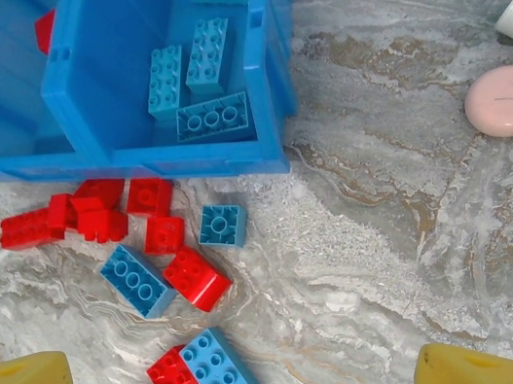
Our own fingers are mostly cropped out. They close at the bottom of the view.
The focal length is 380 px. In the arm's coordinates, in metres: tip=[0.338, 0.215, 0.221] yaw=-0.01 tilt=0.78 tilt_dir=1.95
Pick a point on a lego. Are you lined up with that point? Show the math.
Lego: at (223, 222)
Going straight down, the gripper lands at: (340, 337)
Offset right in the picture ~ -0.084 m
Offset up in the picture ~ 0.091 m
Picture right, in the arm's axes = (cos(yaw), sin(yaw)) = (cos(-0.01), sin(-0.01)) = (1.000, -0.010)
Picture up, in the arm's axes = (-sin(yaw), cos(yaw)) = (0.010, 1.000)
Move = offset right * picture right + offset up * picture up = -0.084 * (1.000, -0.010) + 0.091 * (0.010, 1.000) = (-0.083, 0.092) m
New position = tip + move = (0.338, 0.215) + (-0.083, 0.092) = (0.255, 0.307) m
Distance to move = sqrt((-0.083)**2 + 0.092**2) = 0.124 m
Lined up (within 0.02 m)? 0.124 >= 0.02, so no
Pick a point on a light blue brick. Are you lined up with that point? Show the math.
Light blue brick: at (166, 90)
Going straight down, the gripper lands at: (340, 337)
Offset right in the picture ~ -0.130 m
Offset up in the picture ~ 0.216 m
Picture right, in the arm's axes = (cos(yaw), sin(yaw)) = (cos(-0.01), sin(-0.01)) = (1.000, -0.010)
Picture up, in the arm's axes = (-sin(yaw), cos(yaw)) = (0.010, 1.000)
Move = offset right * picture right + offset up * picture up = -0.130 * (1.000, -0.010) + 0.216 * (0.010, 1.000) = (-0.128, 0.217) m
New position = tip + move = (0.338, 0.215) + (-0.128, 0.217) = (0.210, 0.432) m
Distance to move = sqrt((-0.128)**2 + 0.217**2) = 0.252 m
Lined up (within 0.02 m)? 0.252 >= 0.02, so no
